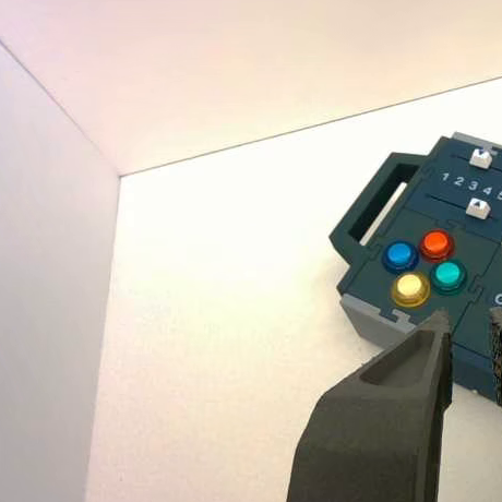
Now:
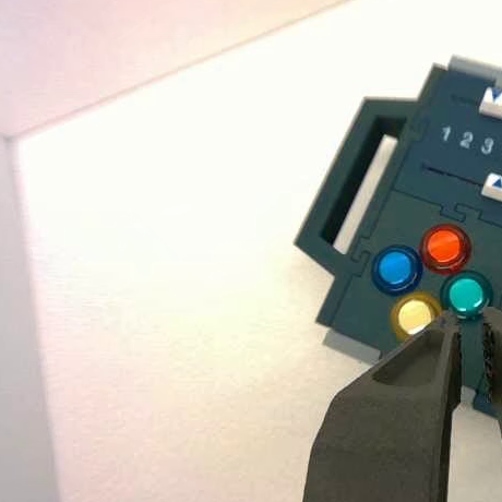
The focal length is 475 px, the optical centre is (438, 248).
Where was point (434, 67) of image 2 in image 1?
[442, 137]
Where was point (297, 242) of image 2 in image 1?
[331, 236]
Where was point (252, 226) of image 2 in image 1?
[291, 247]
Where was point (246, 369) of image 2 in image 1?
[267, 350]
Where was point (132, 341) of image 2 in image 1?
[179, 323]
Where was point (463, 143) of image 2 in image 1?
[456, 182]
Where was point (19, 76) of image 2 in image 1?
[147, 129]
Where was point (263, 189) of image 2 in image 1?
[304, 222]
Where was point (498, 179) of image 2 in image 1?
[477, 201]
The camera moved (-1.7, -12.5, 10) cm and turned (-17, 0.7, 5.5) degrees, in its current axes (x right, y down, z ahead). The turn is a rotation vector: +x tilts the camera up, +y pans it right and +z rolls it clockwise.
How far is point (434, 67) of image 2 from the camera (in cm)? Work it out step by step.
In image 1: (442, 137)
Lens distortion: small
Corrected for the turn = (442, 137) rotated by (17, -0.7, -5.5) degrees = (417, -27)
Shift in y = -27 - 67 = -94 px
Pixels from centre = -27 - 248 = -275 px
Depth = (focal length * move down - pixels from centre * move ahead) / shift = (475 * (-12.5) - (-275) * 10) / (-94) = (-5937.5 - (-2750)) / (-94) = -3187.5 / (-94) = 33.9 cm
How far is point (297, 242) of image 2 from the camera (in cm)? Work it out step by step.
In image 1: (331, 236)
Lens distortion: small
Corrected for the turn = (331, 236) rotated by (17, -0.7, -5.5) degrees = (312, 101)
Shift in y = 101 - 242 = -141 px
Pixels from centre = 101 - 248 = -147 px
Depth = (focal length * move down - pixels from centre * move ahead) / shift = (475 * (-12.5) - (-147) * 10) / (-141) = (-5937.5 - (-1470)) / (-141) = -4467.5 / (-141) = 31.7 cm
